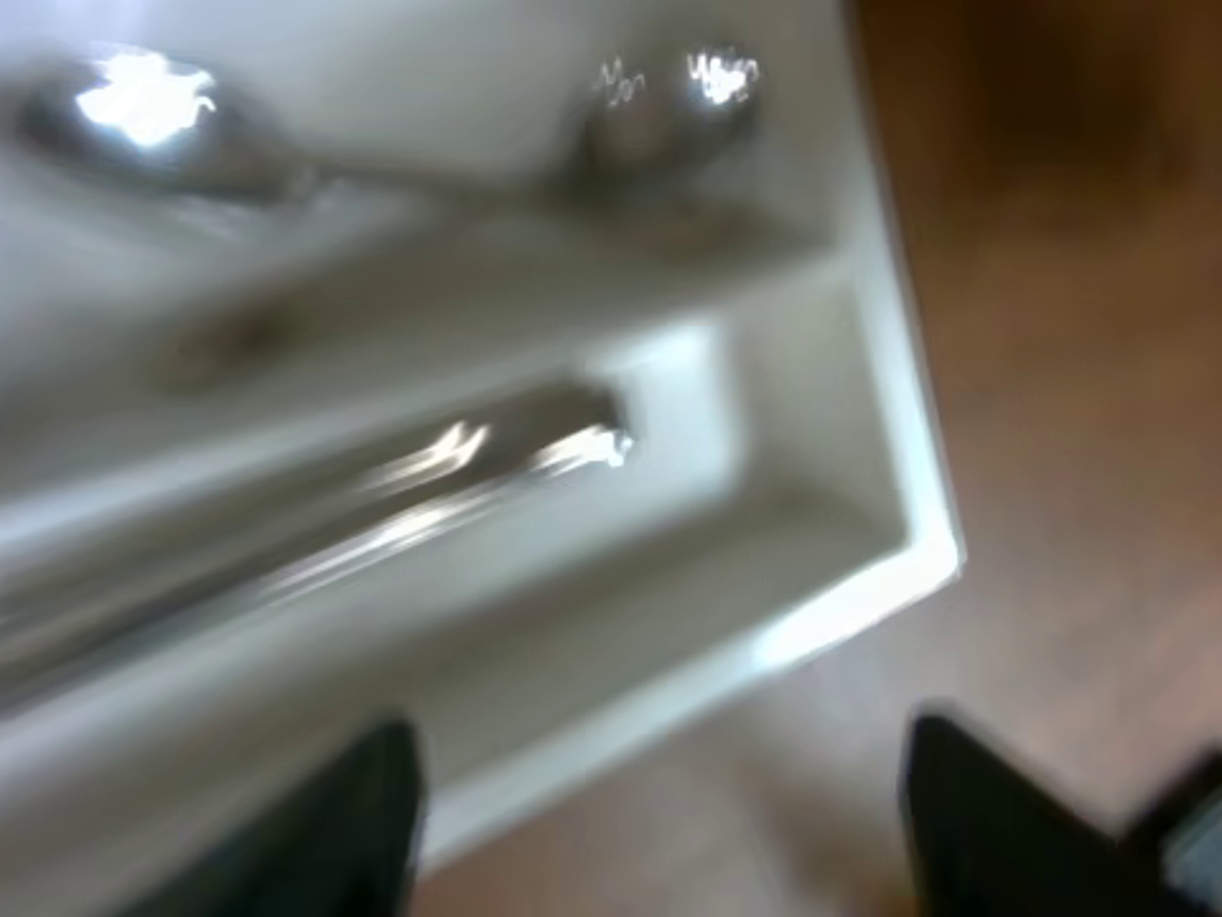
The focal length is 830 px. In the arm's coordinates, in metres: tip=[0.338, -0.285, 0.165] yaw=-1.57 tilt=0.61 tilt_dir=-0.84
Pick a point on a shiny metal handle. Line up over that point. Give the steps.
Shiny metal handle: at (286, 536)
Spot straight below the gripper: (401, 539)
Error right in the picture ~ -0.032 m
Error up in the picture ~ 0.003 m
Picture right, in the arm's axes = (cos(yaw), sin(yaw)) = (cos(-1.57), sin(-1.57)) = (0.001, -1.000)
Picture up, in the arm's axes = (-sin(yaw), cos(yaw)) = (1.000, 0.001)
Move = error right * picture right + error up * picture up = -0.032 * (0.001, -1.000) + 0.003 * (1.000, 0.001) = (0.003, 0.032) m
Target = tip + move = (0.338, -0.285) + (0.003, 0.032) = (0.341, -0.253) m
Length of the move = sqrt(0.003**2 + 0.032**2) = 0.032 m
Lined up before moving (within 0.02 m)? 0.032 >= 0.02, so no
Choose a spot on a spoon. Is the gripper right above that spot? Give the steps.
Spoon: at (126, 113)
Spot straight below the gripper: (401, 539)
Error right in the picture ~ -0.065 m
Error up in the picture ~ 0.109 m
Picture right, in the arm's axes = (cos(yaw), sin(yaw)) = (cos(-1.57), sin(-1.57)) = (0.001, -1.000)
Picture up, in the arm's axes = (-sin(yaw), cos(yaw)) = (1.000, 0.001)
Move = error right * picture right + error up * picture up = -0.065 * (0.001, -1.000) + 0.109 * (1.000, 0.001) = (0.109, 0.065) m
Target = tip + move = (0.338, -0.285) + (0.109, 0.065) = (0.447, -0.220) m
Length of the move = sqrt(0.109**2 + 0.065**2) = 0.127 m
Lined up (within 0.02 m)? 0.127 >= 0.02, so no
